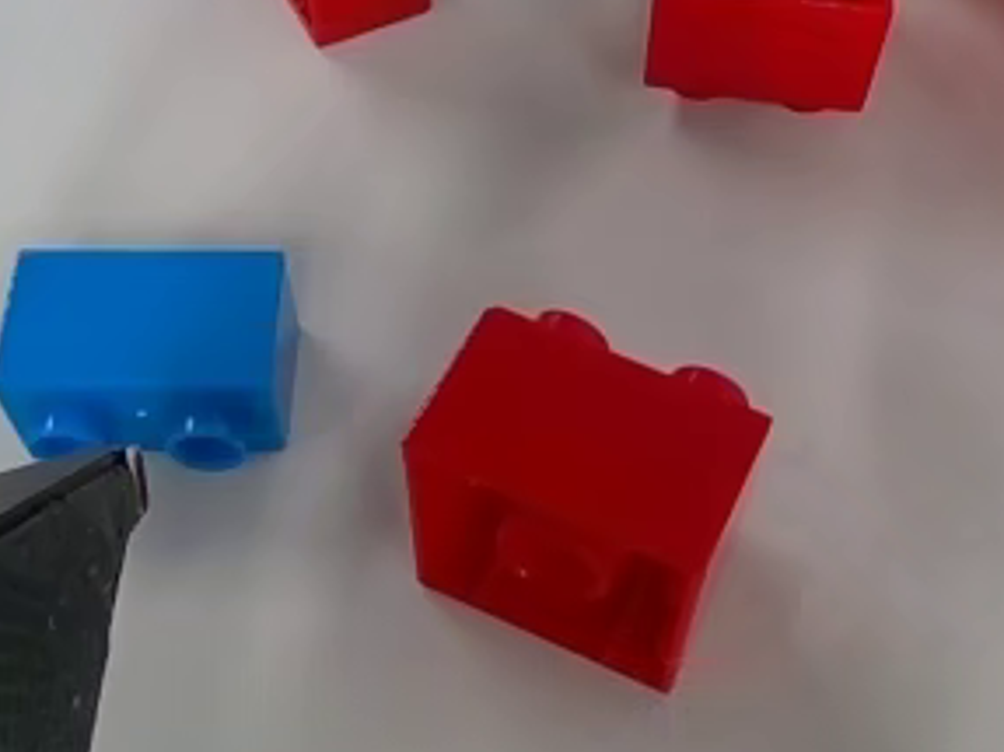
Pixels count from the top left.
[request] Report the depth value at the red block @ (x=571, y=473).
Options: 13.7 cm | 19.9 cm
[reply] 13.7 cm
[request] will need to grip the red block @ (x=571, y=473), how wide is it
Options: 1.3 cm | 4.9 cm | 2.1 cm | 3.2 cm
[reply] 3.2 cm
